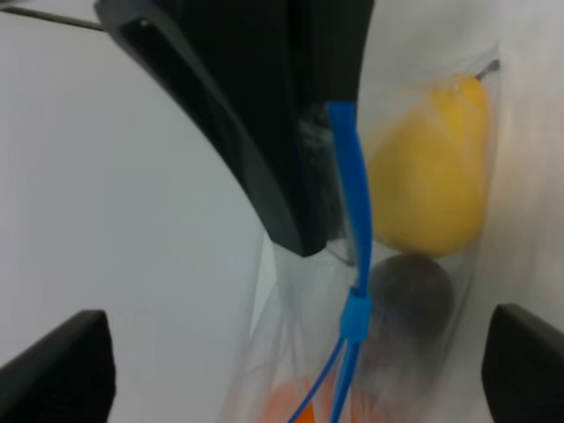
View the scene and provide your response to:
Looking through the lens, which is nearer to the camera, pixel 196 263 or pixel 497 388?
pixel 497 388

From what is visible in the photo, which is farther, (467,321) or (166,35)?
(467,321)

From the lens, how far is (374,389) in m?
0.320

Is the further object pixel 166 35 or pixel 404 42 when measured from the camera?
pixel 404 42

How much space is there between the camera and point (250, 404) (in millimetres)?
450

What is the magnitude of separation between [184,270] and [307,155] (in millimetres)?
356

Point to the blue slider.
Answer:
[355, 314]

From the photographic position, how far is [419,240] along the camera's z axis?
231 mm

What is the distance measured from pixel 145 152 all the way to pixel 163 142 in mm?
16

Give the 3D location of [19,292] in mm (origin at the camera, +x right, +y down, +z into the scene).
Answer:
(-207, 60, 418)

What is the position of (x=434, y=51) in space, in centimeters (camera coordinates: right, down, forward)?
(8.0, -8.9, 29.5)

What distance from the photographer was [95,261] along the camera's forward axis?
0.437 m

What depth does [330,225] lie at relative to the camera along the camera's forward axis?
0.131 meters

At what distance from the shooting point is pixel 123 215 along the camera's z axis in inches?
17.33

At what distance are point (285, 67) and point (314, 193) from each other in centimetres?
3.1

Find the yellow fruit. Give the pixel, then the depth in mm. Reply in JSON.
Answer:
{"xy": [436, 177], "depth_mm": 213}

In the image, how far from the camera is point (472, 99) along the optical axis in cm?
21.9

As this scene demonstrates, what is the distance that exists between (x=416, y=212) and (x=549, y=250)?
64 mm

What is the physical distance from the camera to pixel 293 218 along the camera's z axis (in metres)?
0.125
